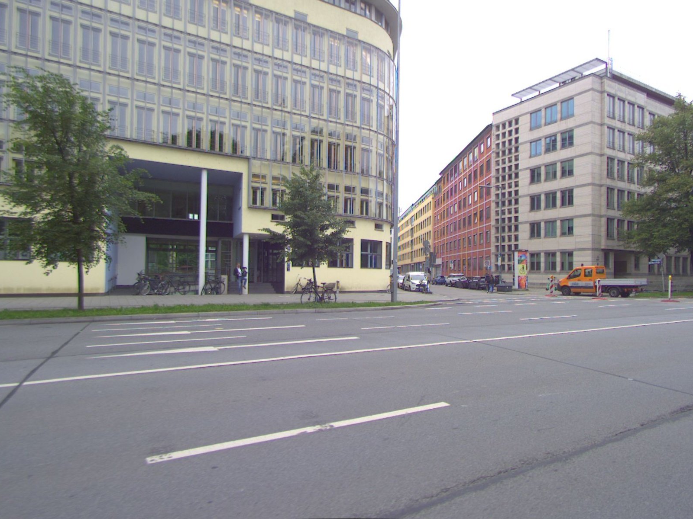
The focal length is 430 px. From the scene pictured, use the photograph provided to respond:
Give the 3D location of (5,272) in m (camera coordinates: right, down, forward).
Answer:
(-15.63, 0.56, 19.75)

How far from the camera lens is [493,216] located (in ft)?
175

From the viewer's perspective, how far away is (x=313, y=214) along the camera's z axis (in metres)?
17.3

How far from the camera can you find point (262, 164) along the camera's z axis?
84.8ft

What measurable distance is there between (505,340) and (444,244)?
70.6 m

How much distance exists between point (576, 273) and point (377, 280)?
54.1 feet

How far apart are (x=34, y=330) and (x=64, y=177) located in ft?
21.0

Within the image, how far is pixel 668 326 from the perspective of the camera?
11.0 metres

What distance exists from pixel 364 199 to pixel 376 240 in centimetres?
308

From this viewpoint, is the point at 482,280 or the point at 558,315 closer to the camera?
the point at 558,315

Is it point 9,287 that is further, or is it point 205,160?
point 205,160

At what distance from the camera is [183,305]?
14388 mm

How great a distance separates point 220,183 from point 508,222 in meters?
35.5

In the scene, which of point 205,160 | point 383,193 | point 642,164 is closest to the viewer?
point 205,160

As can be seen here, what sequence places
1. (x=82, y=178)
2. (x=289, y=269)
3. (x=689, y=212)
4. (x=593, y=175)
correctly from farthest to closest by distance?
(x=593, y=175) → (x=689, y=212) → (x=289, y=269) → (x=82, y=178)

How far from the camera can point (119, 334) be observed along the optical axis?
8260 mm

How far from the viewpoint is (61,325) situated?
32.2 ft

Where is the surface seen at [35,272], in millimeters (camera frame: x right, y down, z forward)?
(-14674, 594, 20289)

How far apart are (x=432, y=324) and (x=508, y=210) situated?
154ft

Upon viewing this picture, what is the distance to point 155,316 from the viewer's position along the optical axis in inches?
480

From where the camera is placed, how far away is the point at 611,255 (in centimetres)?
4735

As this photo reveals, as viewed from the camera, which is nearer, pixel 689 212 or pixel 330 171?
pixel 330 171

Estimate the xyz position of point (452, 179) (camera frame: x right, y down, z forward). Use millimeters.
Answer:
(17944, -13068, 72061)
